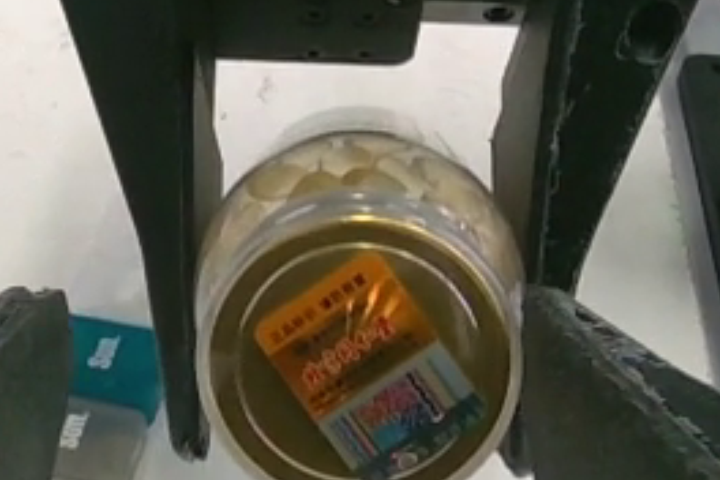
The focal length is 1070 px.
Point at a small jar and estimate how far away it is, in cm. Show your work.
Pixel: (361, 268)
Opposite edges: (197, 312), (519, 312)
Apparent size = 519 − 197 = 322 px
Physical size ≈ 4.1 cm
Distance from the camera = focal length × physical size / apparent size = 1070 × 4.1 / 322 = 13.6 cm
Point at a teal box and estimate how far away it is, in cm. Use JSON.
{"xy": [113, 353], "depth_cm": 32.8}
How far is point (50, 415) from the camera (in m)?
0.14
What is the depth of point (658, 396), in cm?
10.1
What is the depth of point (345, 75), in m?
0.46
